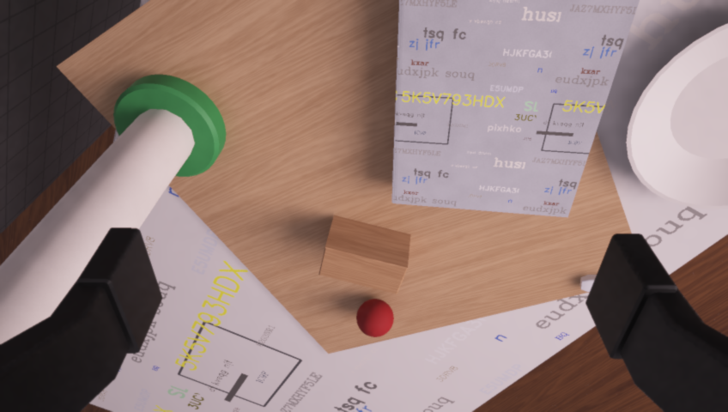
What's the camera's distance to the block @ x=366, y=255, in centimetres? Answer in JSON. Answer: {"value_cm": 44.6}
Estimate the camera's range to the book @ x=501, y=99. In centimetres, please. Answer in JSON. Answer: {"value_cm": 35.2}
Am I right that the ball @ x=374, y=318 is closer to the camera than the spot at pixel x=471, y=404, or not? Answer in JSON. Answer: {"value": true}
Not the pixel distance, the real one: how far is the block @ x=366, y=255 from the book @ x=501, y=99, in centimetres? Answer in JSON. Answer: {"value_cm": 17.8}
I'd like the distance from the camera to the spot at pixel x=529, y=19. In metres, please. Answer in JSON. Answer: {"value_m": 0.316}
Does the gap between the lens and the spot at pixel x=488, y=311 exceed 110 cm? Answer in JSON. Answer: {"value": false}
